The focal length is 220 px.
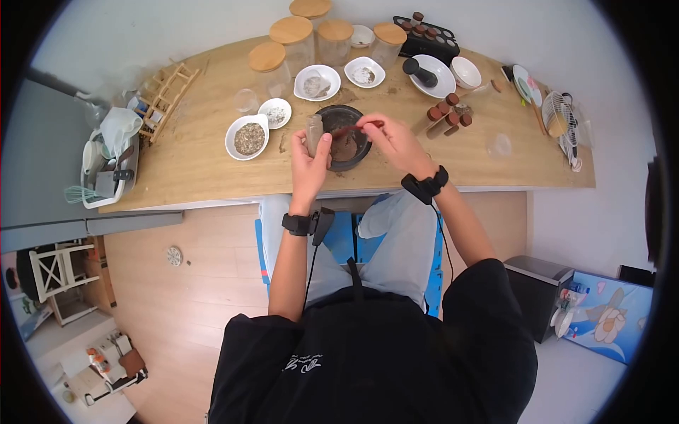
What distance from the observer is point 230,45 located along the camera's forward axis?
0.562m

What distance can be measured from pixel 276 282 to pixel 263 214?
0.284 metres

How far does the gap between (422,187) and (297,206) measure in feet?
0.749

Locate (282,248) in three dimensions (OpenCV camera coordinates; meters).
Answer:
(-0.084, 0.064, 0.370)

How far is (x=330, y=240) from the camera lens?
42.30 inches

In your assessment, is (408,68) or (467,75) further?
(467,75)

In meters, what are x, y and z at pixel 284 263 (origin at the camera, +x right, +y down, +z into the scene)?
(-0.081, 0.091, 0.369)

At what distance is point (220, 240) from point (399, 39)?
1416mm

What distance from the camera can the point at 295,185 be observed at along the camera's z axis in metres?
0.361

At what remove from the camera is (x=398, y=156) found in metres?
0.328

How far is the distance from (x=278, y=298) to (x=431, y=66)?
689 millimetres

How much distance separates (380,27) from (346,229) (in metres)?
0.893

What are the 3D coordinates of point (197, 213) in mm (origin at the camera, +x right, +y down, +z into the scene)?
(-897, 13, 1267)

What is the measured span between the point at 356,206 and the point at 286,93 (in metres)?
0.944

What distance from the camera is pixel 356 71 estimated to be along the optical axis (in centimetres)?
50.8

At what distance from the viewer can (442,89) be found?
494 mm

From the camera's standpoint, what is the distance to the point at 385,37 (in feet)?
1.278

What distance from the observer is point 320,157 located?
1.136ft

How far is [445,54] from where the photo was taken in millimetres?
461

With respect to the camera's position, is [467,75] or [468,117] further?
[467,75]
